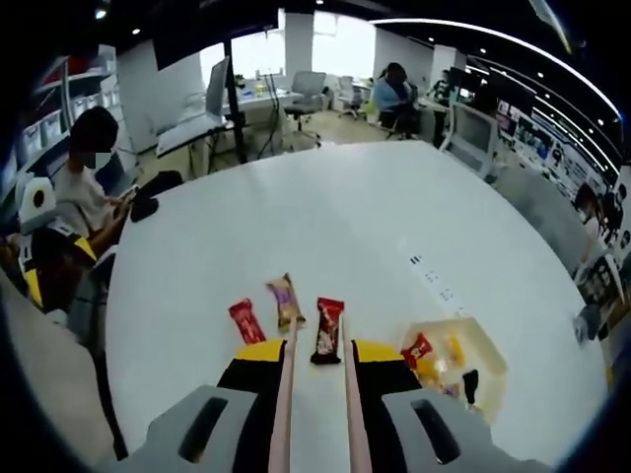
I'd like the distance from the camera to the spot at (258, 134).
225.7 cm
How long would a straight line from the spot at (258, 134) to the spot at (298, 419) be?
269.6 cm
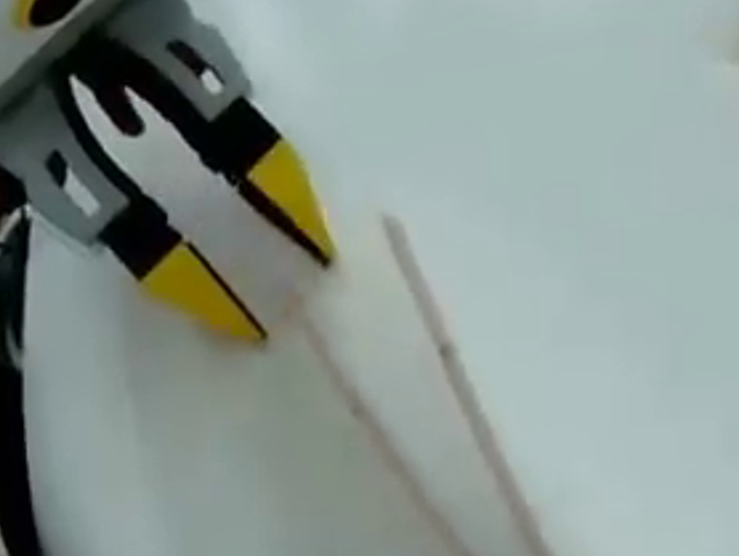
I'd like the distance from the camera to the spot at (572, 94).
22.5 cm
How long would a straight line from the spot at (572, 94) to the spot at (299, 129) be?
13.7 cm
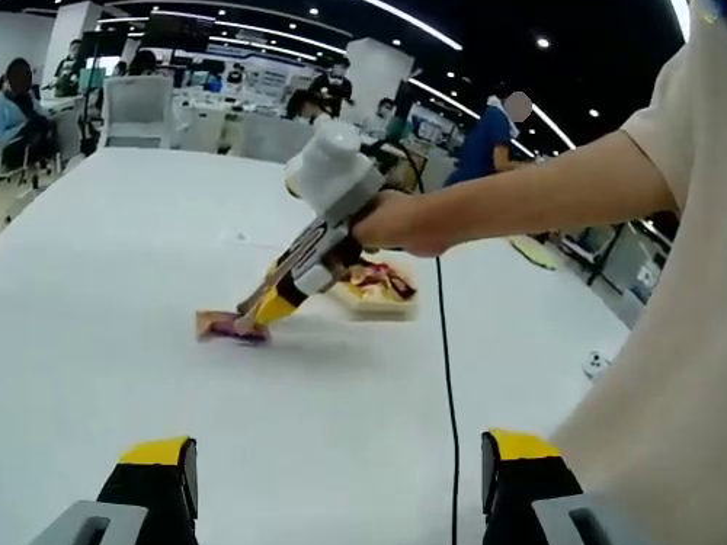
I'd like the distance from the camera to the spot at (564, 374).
53.7 cm
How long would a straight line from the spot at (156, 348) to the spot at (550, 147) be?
630.2 cm
